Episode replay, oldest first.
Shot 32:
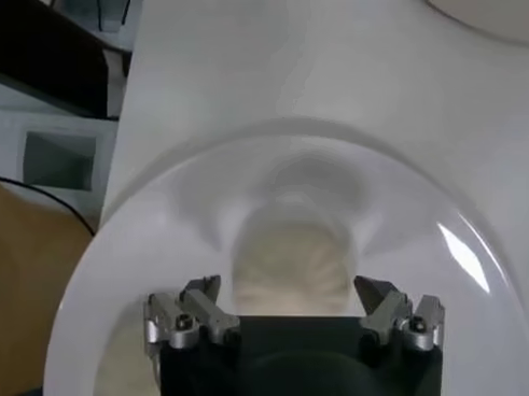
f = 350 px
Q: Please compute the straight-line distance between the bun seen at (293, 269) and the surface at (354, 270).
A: 4.3 cm
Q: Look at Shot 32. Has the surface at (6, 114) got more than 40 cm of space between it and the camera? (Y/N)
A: Y
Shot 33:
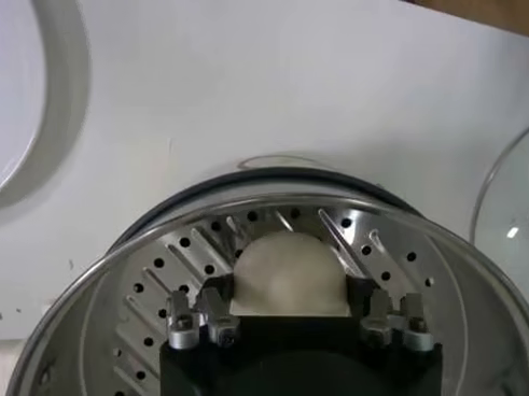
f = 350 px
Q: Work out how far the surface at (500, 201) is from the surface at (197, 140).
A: 34.1 cm
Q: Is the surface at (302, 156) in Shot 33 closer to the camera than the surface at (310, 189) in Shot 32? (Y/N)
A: N
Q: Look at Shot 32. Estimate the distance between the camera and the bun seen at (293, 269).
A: 25.2 cm
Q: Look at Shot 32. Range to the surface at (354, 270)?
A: 25.2 cm
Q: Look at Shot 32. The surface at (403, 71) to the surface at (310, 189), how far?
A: 12.5 cm
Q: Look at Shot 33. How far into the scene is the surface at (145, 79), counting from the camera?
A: 34.4 cm
